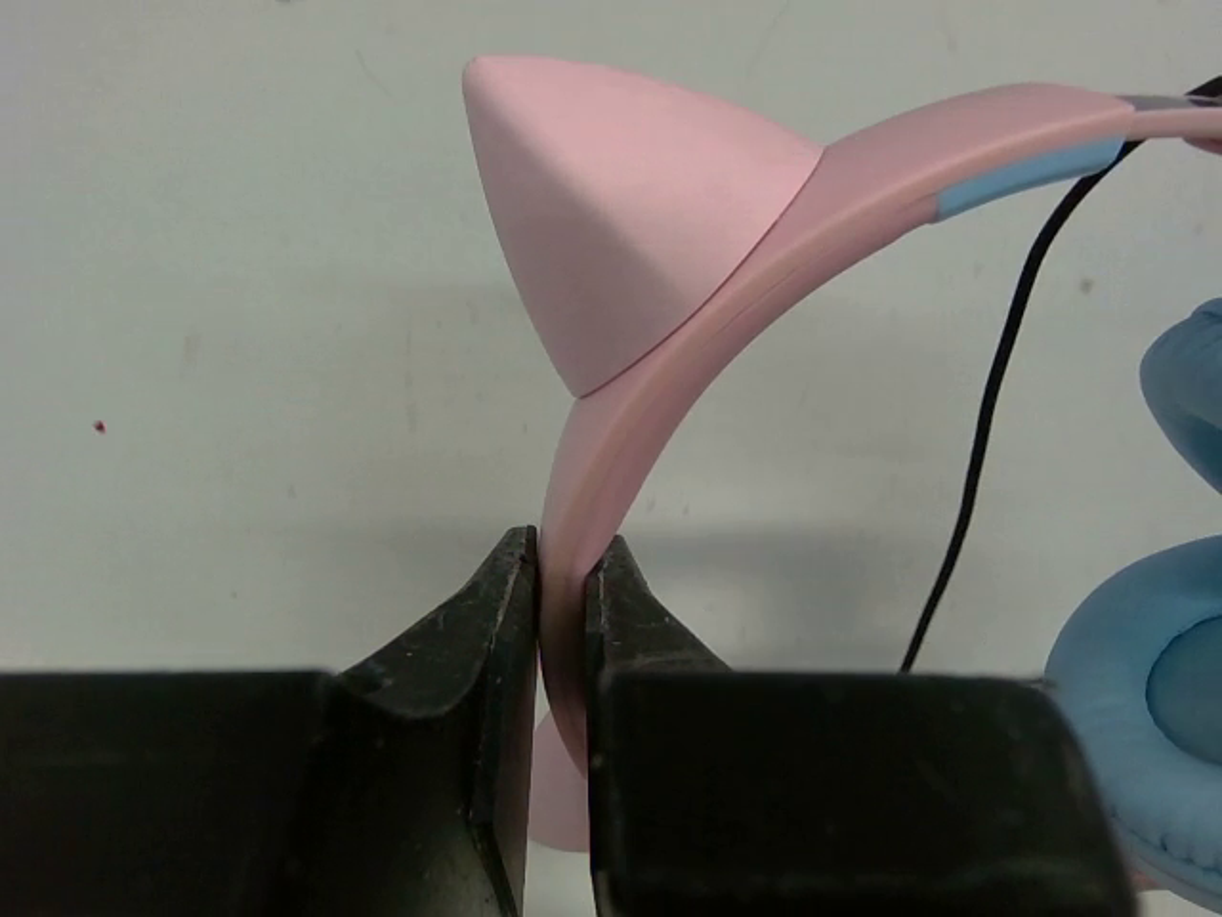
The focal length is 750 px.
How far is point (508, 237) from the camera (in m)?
0.11
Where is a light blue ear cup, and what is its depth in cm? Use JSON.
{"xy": [1135, 663], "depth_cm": 17.0}
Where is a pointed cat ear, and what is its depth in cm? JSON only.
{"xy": [634, 190], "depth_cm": 9.9}
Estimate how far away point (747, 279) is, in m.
0.10
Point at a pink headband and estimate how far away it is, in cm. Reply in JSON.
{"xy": [669, 220], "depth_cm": 9.9}
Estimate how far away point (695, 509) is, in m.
0.36
